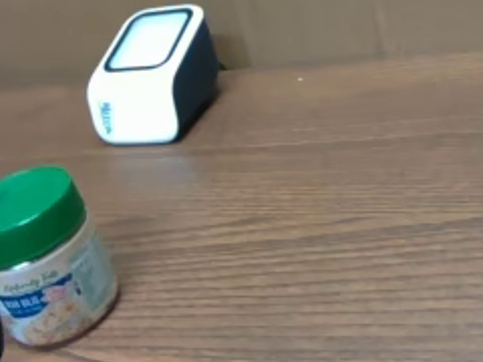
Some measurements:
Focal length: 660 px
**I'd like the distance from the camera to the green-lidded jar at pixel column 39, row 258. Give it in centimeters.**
34.9 cm

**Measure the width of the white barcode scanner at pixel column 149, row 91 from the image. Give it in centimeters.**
11.7 cm

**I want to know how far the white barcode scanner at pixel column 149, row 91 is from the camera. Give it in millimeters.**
561 mm

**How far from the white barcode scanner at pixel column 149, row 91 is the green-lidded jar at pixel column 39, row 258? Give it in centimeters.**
23.0 cm

